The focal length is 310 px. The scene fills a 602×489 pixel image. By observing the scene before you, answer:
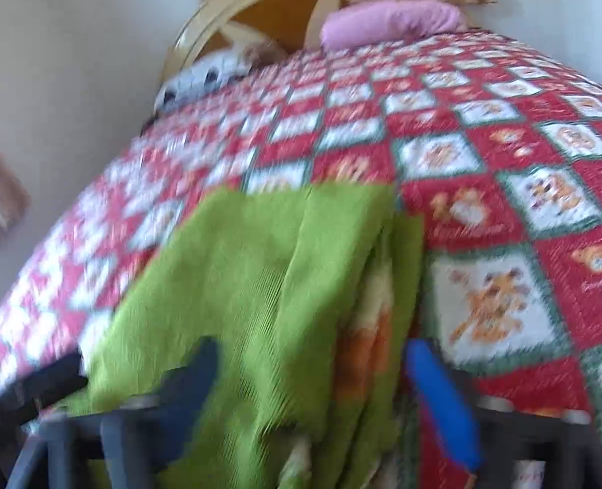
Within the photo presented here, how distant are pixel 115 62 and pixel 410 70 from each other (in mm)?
1915

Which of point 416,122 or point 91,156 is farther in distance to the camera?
point 91,156

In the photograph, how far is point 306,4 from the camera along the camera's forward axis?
3.920 ft

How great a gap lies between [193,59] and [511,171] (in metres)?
1.776

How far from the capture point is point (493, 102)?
0.340 metres

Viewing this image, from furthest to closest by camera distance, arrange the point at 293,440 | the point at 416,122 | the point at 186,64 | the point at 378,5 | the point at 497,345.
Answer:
the point at 186,64
the point at 378,5
the point at 416,122
the point at 497,345
the point at 293,440

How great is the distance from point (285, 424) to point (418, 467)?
2.52 inches

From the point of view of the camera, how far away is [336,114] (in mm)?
457

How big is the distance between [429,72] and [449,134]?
0.303 metres

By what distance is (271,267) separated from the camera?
0.626 feet

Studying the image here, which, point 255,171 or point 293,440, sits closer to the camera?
point 293,440

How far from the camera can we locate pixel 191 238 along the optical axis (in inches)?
9.60

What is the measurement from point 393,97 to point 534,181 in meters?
0.305

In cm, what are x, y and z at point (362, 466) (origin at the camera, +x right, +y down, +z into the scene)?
(2.5, 9.3, 10.3)

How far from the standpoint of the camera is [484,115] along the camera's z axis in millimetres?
319

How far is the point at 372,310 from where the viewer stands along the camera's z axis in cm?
14.9

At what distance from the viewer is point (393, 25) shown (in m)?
0.843

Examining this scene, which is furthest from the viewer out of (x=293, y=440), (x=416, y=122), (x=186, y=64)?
(x=186, y=64)

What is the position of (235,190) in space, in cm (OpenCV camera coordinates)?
(-6.5, -5.3, 29.8)

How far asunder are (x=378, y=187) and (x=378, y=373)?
12.4 cm

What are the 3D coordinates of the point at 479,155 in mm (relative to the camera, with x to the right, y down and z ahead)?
(179, -93, 267)

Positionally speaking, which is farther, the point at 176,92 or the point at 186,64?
the point at 186,64

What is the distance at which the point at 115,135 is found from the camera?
72.34 inches
